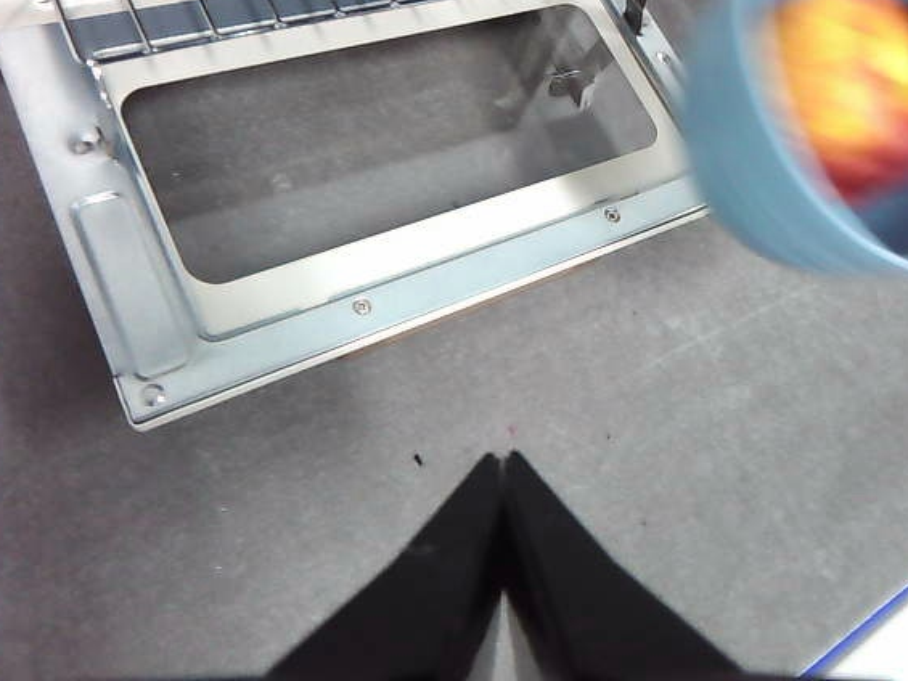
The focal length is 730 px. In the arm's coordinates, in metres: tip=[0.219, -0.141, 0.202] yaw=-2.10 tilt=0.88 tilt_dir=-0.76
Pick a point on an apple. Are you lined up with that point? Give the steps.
Apple: pixel (862, 69)
Going straight down, the gripper lands at: (382, 595)
Gap right in the picture ~ 0.127 m
Gap up in the picture ~ 0.146 m
Picture right, in the arm's axes = (cos(yaw), sin(yaw)) = (cos(-2.10), sin(-2.10)) = (-0.505, -0.863)
Picture up, in the arm's axes = (-sin(yaw), cos(yaw)) = (0.863, -0.505)
Move = gap right * picture right + gap up * picture up = 0.127 * (-0.505, -0.863) + 0.146 * (0.863, -0.505) = (0.062, -0.183) m
New position = tip + move = (0.219, -0.141) + (0.062, -0.183) = (0.281, -0.324) m
Length of the move = sqrt(0.062**2 + (-0.183)**2) = 0.193 m
Lined up (within 0.02 m)? 0.193 >= 0.02, so no
